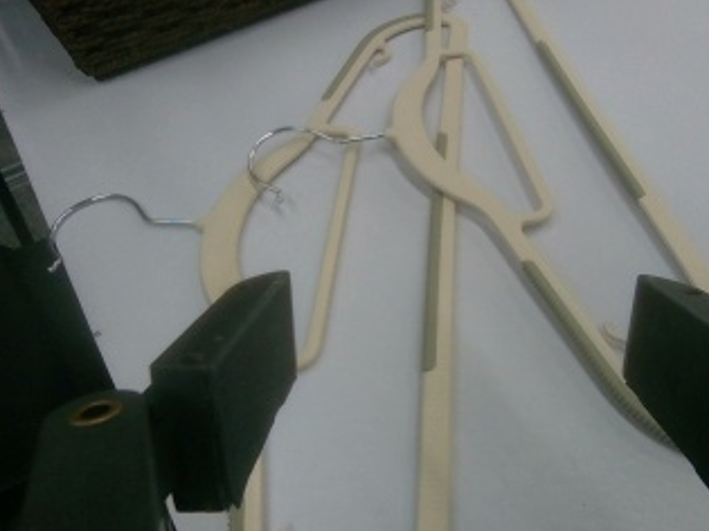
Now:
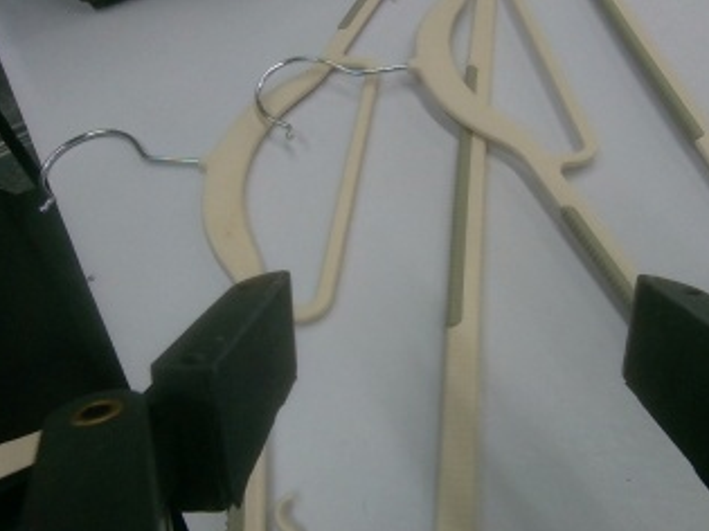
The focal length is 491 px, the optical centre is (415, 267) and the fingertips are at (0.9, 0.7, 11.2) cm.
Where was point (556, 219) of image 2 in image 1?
[518, 272]
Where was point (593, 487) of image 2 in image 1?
[553, 512]
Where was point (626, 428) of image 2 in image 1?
[582, 458]
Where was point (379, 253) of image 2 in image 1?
[361, 305]
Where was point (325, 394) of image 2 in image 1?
[315, 436]
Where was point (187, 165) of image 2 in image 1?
[186, 226]
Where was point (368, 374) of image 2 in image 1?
[353, 417]
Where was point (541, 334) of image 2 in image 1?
[506, 376]
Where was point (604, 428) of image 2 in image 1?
[562, 459]
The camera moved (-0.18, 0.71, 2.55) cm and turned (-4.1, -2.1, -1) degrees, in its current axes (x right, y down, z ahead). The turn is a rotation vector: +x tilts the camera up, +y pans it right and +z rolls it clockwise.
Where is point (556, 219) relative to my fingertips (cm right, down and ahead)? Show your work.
Match in image 1: (518, 272)
Lens distortion: small
With the camera's turn undone = (518, 272) rotated by (4.1, 2.1, 1) degrees = (537, 239)
Shift in y = 239 − 219 = 20 px
Pixels from centre = 239 − 267 = -28 px
Depth = (focal length × move down − pixels from centre × move ahead) / shift = (491 × 0.71 − (-28) × 2.55) / 20 = (348.61 − (-71.4)) / 20 = 420.01 / 20 = 21.0 cm
Right of the camera = (x − centre x) × depth / focal length = (556 − 415) × 21.0 / 491 = 6.0 cm
Down from the camera = (y − centre y) × depth / focal length = (219 − 267) × 21.0 / 491 = -2.1 cm
From the fingertips = (right, down, depth) − fingertips = (6.0, -2.1, 21.0) − (0.9, 0.7, 11.2) = (5.1, -2.8, 9.8) cm
Between the fingers? no
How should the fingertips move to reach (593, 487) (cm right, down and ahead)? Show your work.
Match in image 1: (553, 512)
Lens distortion: small
With the camera's turn undone = (553, 512) rotated by (4.1, 2.1, 1) degrees = (564, 474)
Shift in x = 564 − 593 = -29 px
Pixels from centre = 564 − 415 = 149 px
Depth = (focal length × move right − pixels from centre × move ahead) / shift = (491 × (-0.18) − 149 × 2.55) / (-29) = (-88.38 − 379.95) / (-29) = -468.33 / (-29) = 16.1 cm
Right of the camera = (x − centre x) × depth / focal length = (593 − 415) × 16.1 / 491 = 5.8 cm
Down from the camera = (y − centre y) × depth / focal length = (487 − 267) × 16.1 / 491 = 7.2 cm
From the fingertips = (right, down, depth) − fingertips = (5.8, 7.2, 16.1) − (0.9, 0.7, 11.2) = (4.9, 6.5, 4.9) cm
Between the fingers? no
